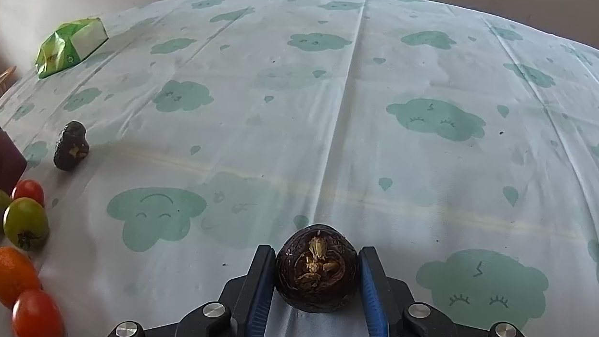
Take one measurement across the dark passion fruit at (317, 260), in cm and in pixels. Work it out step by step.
Physical size ≈ 3.5 cm
Edge pixels: (317, 224), (317, 312)
Size in the image = 312 - 224 = 88 px
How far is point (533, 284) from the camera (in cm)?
11.1
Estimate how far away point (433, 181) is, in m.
0.157
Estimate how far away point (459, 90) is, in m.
0.217
